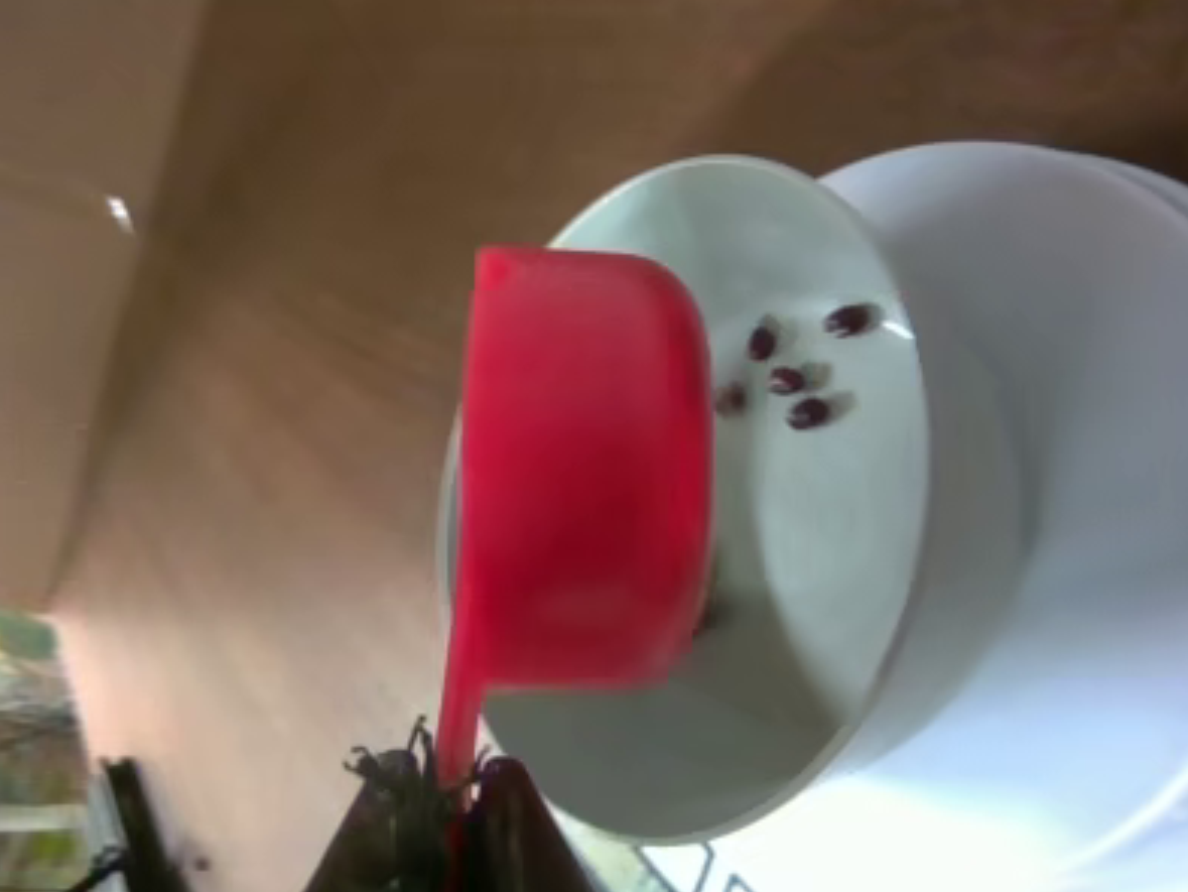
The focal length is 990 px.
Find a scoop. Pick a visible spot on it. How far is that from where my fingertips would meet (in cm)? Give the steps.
Where the fingertips would meet: at (464, 806), depth: about 9.5 cm
Scoop: at (584, 373), depth: about 10.7 cm
Ahead = object depth - fingertip depth = 10.7 - 9.5 = 1.2 cm
Right of the fingertips: about 1.3 cm
Down from the fingertips: about -4.3 cm
Distance = sqrt(ahead^2 + right^2 + down^2) = sqrt(1.2^2 + 1.3^2 + (-4.3)^2) = 4.6 cm
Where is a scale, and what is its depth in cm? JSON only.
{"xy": [974, 769], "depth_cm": 16.1}
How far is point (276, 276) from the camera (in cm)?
58.6
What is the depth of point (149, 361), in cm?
79.6
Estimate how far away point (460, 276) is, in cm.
40.7
